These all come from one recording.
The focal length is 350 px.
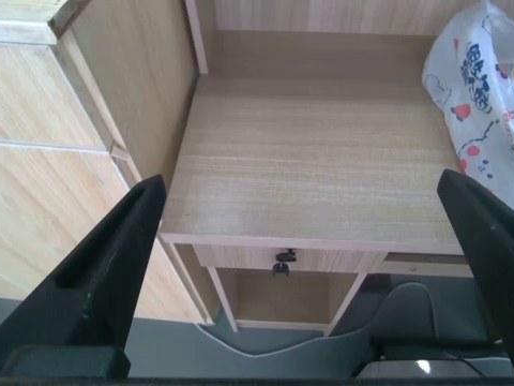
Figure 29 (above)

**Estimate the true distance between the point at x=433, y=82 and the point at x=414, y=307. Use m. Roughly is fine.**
0.73 m

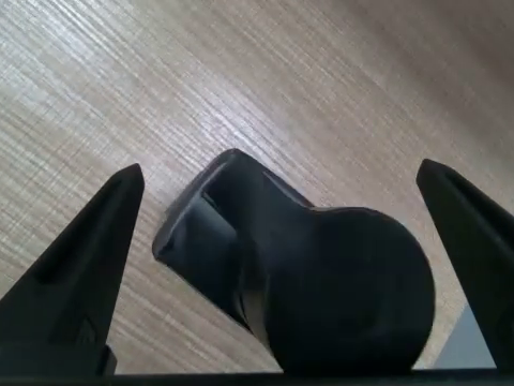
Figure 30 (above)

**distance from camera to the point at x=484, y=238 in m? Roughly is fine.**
0.09 m

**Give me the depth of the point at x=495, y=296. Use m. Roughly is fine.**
0.09 m

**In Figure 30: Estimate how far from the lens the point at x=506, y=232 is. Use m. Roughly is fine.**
0.09 m

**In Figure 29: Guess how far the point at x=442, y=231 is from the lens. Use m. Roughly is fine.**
0.44 m

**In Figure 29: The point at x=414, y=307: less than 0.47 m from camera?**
no

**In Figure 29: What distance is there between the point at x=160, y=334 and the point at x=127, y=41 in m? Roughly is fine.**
0.87 m

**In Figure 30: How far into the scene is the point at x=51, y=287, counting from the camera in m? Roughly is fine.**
0.07 m

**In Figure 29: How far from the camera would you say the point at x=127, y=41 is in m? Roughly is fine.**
0.39 m

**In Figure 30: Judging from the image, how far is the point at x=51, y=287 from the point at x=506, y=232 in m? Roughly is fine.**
0.11 m

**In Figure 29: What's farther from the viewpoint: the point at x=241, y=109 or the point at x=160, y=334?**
the point at x=160, y=334

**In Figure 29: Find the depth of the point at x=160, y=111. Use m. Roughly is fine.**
0.49 m

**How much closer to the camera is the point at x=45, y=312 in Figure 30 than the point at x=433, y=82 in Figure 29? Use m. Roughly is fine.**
0.50 m

